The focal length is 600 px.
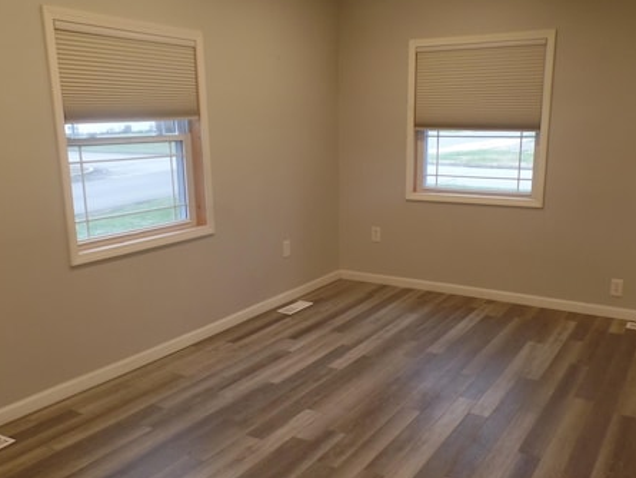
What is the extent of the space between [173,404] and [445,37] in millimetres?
3361

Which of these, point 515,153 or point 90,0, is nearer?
point 90,0

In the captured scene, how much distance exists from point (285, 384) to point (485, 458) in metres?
1.20

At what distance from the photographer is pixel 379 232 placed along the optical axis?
535 cm

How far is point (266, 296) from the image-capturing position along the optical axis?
4.67m

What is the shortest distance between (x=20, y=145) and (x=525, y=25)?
3.43 metres

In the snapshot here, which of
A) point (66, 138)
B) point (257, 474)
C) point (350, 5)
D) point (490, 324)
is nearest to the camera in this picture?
point (257, 474)

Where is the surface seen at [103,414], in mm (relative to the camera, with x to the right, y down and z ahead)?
(-1086, 889, 3030)

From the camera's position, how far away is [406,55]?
4943 millimetres

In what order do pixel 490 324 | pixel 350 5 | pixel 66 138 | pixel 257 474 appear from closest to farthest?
pixel 257 474, pixel 66 138, pixel 490 324, pixel 350 5

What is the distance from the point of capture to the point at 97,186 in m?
3.43

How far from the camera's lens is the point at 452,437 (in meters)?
2.77

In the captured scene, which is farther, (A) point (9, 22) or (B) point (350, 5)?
(B) point (350, 5)

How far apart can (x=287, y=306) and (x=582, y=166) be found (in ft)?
7.92

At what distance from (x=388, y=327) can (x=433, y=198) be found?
4.27ft

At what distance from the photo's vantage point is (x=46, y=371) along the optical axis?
3108 millimetres

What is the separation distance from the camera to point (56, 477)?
8.14 ft

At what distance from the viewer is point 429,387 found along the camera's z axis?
330cm

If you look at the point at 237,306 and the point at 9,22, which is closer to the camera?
the point at 9,22

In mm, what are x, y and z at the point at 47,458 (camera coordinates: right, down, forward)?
(-1189, 967, 2623)

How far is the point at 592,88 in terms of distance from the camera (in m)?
4.26

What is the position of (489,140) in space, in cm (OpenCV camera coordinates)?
(136, -77, 484)

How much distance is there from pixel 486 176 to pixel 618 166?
100 centimetres
